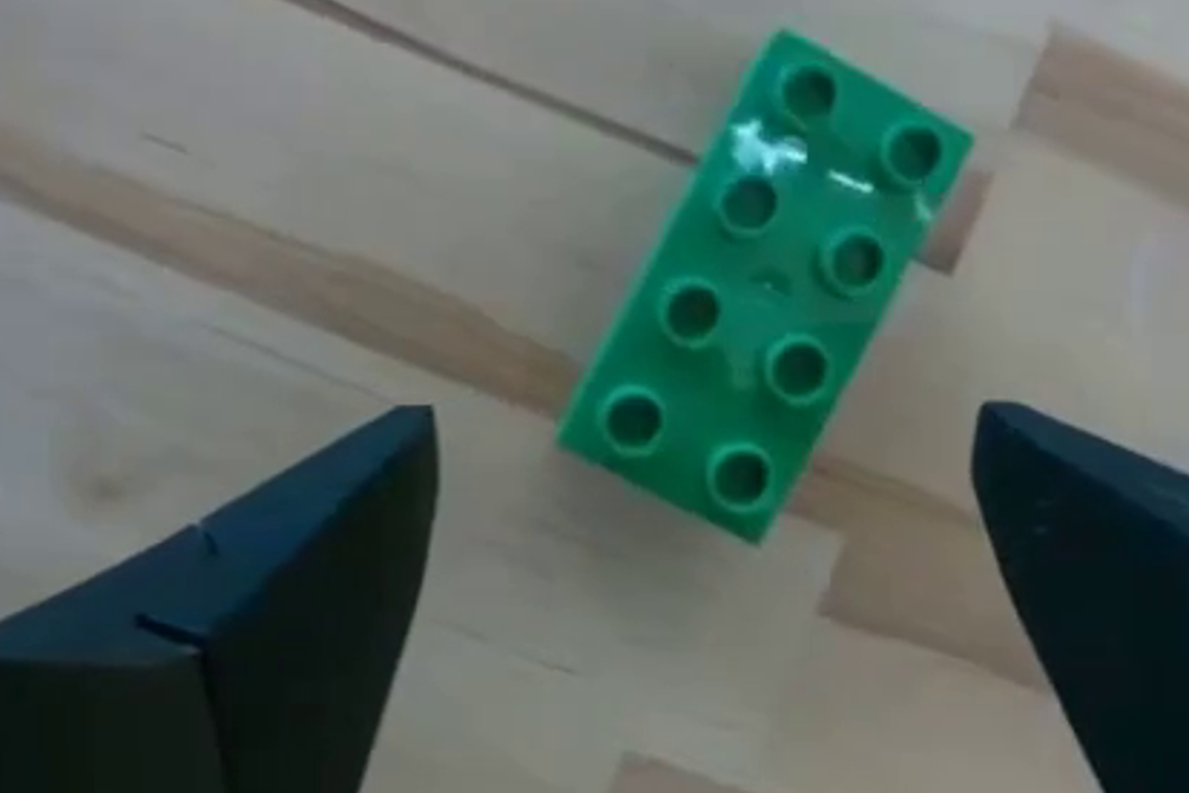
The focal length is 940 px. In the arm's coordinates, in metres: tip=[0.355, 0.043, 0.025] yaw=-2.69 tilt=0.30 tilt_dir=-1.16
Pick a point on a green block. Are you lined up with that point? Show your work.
Green block: at (768, 288)
Where the gripper would land: (720, 428)
Offset right in the picture ~ 0.006 m
Offset up in the picture ~ 0.019 m
Picture right, in the arm's axes = (cos(yaw), sin(yaw)) = (cos(-2.69), sin(-2.69)) = (-0.900, -0.436)
Picture up, in the arm's axes = (-sin(yaw), cos(yaw)) = (0.436, -0.900)
Move = offset right * picture right + offset up * picture up = 0.006 * (-0.900, -0.436) + 0.019 * (0.436, -0.900) = (0.003, -0.020) m
Goal = tip + move = (0.355, 0.043) + (0.003, -0.020) = (0.358, 0.023) m
Length of the move = sqrt(0.003**2 + (-0.020)**2) = 0.02022 m
Lined up (within 0.02 m)? 0.02022 >= 0.02, so no
